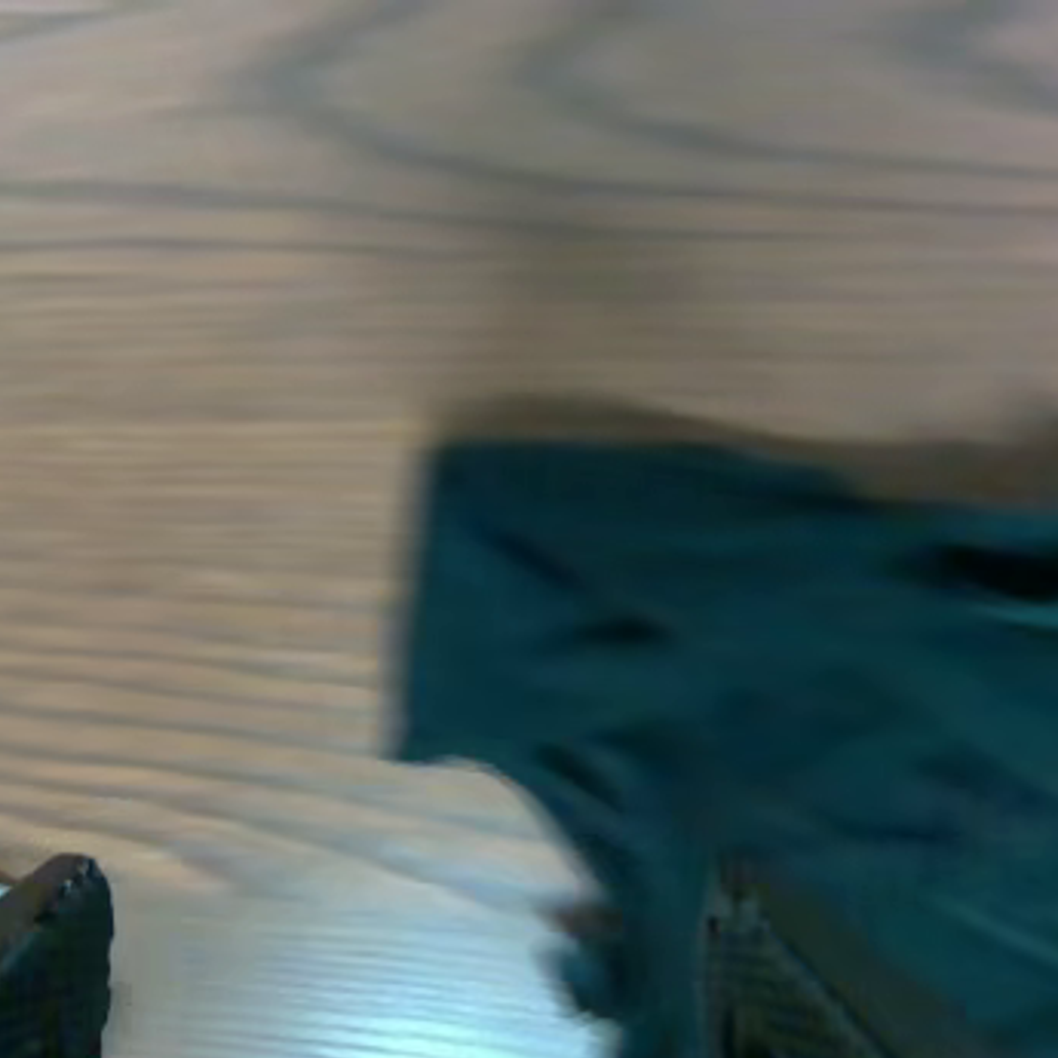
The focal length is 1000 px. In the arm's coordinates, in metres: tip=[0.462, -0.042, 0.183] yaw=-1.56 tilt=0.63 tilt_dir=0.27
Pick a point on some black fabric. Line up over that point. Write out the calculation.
Black fabric: pixel (995, 716)
Going straight down, the gripper lands at: (505, 777)
Error right in the image ≈ 0.128 m
Error up in the image ≈ 0.019 m
Image right, in the arm's axes = (cos(yaw), sin(yaw)) = (cos(-1.56), sin(-1.56)) = (0.011, -1.000)
Image up, in the arm's axes = (-sin(yaw), cos(yaw)) = (1.000, 0.011)
Move = error right × image right + error up × image up = 0.128 × (0.011, -1.000) + 0.019 × (1.000, 0.011) = (0.020, -0.128) m
Target = tip + move = (0.462, -0.042) + (0.020, -0.128) = (0.482, -0.170) m
Length of the move = √(0.020² + (-0.128)²) = 0.130 m
Lined up already (within 0.02 m)? 0.130 ≥ 0.02, so no
